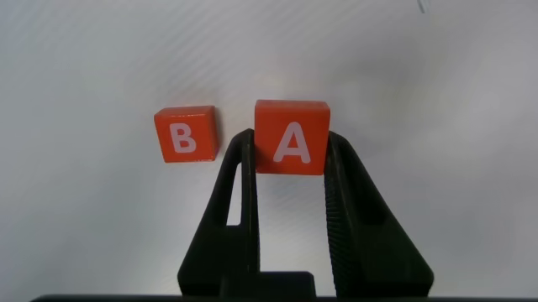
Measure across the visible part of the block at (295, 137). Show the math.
Physical size ≈ 2.9 cm
Edge pixels: (255, 136), (327, 138)
Size in pixels = √((327 − 255)² + (138 − 136)²) = 72 px
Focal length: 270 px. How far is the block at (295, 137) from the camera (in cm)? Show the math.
Depth = focal length × physical size ÷ size in pixels = 270 × 2.9 ÷ 72 = 10.9 cm
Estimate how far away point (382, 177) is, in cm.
17.2
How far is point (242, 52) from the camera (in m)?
0.14
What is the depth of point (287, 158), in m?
0.11
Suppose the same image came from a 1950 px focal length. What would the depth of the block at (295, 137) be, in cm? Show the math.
Depth = focal length × physical size ÷ size in pixels = 1950 × 2.9 ÷ 72 = 78.5 cm
